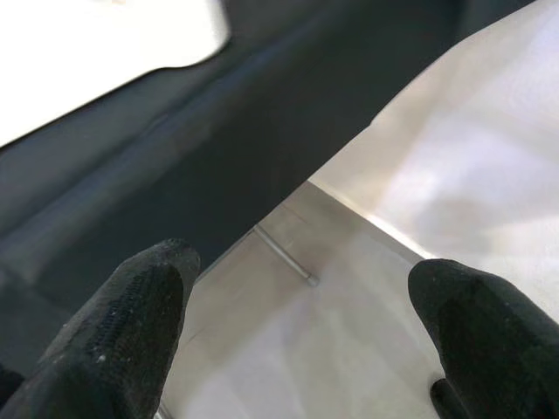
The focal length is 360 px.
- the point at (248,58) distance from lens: 10.0 inches.
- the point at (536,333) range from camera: 2.4 inches.
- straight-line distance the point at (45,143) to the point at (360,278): 28.5 inches.
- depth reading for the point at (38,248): 8.4 inches.
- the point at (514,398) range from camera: 2.5 inches.
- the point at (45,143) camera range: 9.6 inches.
